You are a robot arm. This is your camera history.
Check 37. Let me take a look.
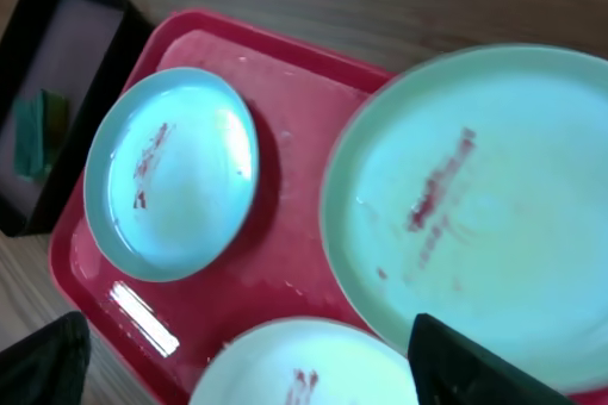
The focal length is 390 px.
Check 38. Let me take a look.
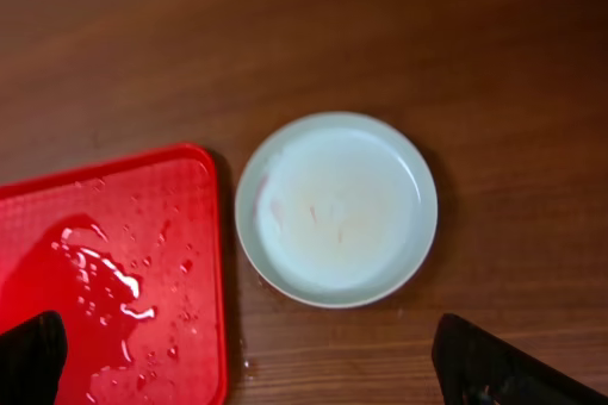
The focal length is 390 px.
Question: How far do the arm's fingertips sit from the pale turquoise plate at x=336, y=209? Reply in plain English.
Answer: Approximately 29.7 cm.

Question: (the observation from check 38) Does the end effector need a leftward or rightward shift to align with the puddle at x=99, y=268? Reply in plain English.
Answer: Left for the puddle at x=99, y=268.

